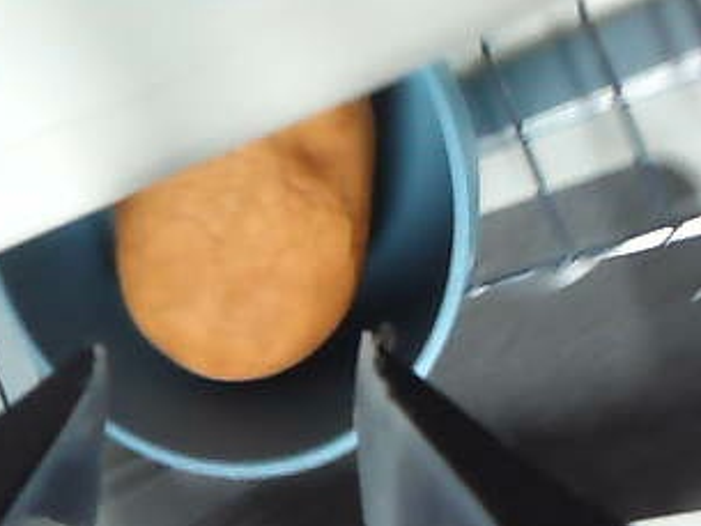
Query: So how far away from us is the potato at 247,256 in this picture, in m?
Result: 0.21m
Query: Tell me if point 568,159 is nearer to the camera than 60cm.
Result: yes
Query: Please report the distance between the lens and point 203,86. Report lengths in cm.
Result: 13cm
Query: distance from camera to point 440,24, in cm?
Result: 11cm
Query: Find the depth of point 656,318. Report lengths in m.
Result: 0.32m
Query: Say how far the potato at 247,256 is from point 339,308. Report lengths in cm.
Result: 2cm
